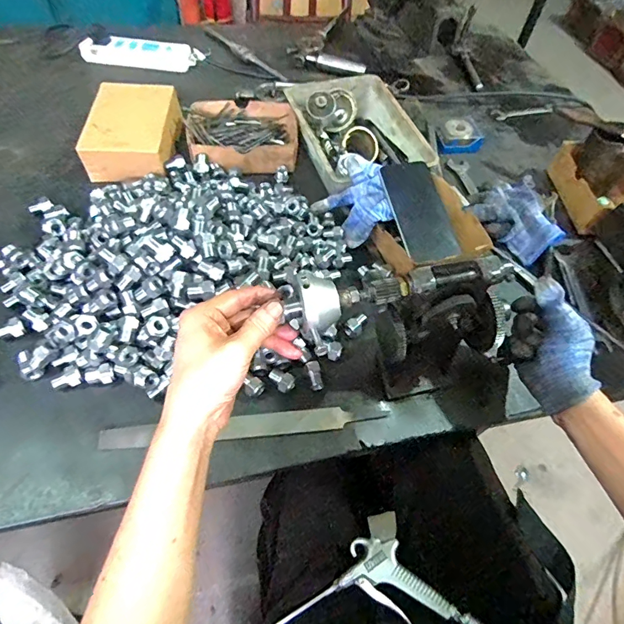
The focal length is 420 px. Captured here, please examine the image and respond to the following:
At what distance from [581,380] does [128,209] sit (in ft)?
1.765

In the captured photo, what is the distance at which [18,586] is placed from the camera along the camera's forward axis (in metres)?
0.377

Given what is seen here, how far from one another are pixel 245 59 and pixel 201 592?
1.081m

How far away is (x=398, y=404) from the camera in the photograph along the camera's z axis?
47.5cm

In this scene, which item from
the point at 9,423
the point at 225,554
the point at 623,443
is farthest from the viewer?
the point at 225,554

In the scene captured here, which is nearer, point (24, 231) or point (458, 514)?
point (458, 514)

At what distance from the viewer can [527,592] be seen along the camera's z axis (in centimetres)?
45.3

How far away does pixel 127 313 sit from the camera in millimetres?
455

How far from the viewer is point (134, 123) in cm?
63.1

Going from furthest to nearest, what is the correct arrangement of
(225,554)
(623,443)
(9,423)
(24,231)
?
(225,554) → (24,231) → (9,423) → (623,443)

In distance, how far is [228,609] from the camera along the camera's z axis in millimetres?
840

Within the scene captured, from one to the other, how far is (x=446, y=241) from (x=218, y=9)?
6.681ft

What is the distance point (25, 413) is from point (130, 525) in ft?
0.841

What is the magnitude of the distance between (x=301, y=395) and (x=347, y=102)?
0.519 m

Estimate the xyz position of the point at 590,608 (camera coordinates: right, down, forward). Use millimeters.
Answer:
(586, 624, 876)

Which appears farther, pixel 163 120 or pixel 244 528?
pixel 244 528

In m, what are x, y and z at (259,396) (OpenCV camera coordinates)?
(-0.058, 0.093, 0.460)

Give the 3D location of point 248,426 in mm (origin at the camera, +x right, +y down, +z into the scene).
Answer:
(-68, 123, 448)

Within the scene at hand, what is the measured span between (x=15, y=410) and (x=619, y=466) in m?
0.599

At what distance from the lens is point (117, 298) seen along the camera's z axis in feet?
1.516

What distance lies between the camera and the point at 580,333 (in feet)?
1.320

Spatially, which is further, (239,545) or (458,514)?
(239,545)

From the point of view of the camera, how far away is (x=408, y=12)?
898 mm
